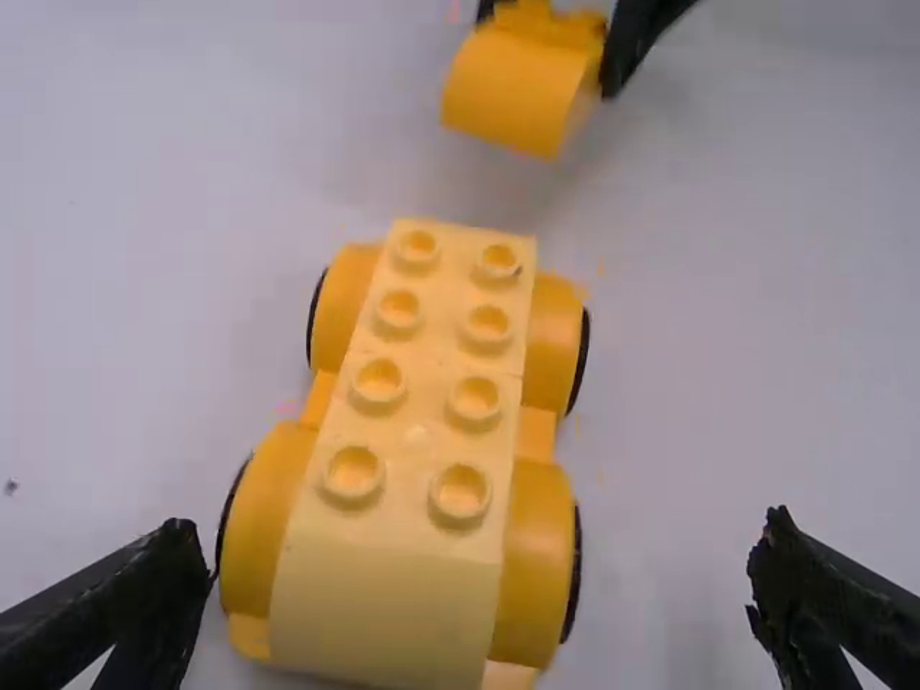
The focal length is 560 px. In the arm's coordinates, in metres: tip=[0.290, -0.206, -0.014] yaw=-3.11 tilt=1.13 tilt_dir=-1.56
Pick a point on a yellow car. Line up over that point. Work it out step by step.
Yellow car: pixel (419, 433)
Spot straight below the gripper: (475, 554)
Gap right in the image ≈ -0.010 m
Gap up in the image ≈ 0.016 m
Image right, in the arm's axes = (cos(yaw), sin(yaw)) = (cos(-3.11), sin(-3.11)) = (-1.000, -0.032)
Image up, in the arm's axes = (-sin(yaw), cos(yaw)) = (0.032, -1.000)
Move = gap right × image right + gap up × image up = -0.010 × (-1.000, -0.032) + 0.016 × (0.032, -1.000) = (0.011, -0.016) m
New position = tip + move = (0.290, -0.206) + (0.011, -0.016) = (0.301, -0.222) m
Distance to move = √(0.011² + (-0.016)²) = 0.019 m
Lined up before moving (within 0.02 m)? 0.019 < 0.02, so yes
